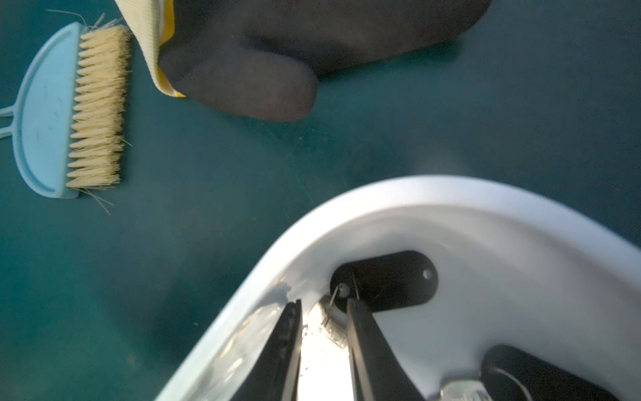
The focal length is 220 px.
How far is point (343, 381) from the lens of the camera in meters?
0.106

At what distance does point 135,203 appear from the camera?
0.151m

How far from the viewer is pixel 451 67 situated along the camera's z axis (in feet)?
0.370

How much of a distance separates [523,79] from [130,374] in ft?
0.870

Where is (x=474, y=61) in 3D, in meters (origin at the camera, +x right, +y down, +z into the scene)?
(0.076, -0.060, 0.111)

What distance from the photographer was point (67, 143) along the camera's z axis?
0.157 metres

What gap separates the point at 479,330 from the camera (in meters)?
0.096

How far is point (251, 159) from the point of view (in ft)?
0.440

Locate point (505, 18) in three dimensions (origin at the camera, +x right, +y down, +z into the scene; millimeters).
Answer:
(91, -79, 109)

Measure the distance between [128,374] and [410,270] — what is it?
0.589 feet

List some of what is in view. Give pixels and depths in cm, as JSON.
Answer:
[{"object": "key", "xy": [329, 322], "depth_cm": 10.9}]

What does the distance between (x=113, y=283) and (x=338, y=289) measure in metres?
0.152

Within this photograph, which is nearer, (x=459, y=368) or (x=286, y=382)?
(x=286, y=382)

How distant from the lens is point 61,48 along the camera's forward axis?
16.7 cm

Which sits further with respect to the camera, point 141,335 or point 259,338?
point 141,335

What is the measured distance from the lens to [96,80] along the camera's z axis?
0.160 meters

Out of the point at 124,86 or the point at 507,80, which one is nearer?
the point at 507,80

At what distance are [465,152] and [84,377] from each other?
26.1 centimetres
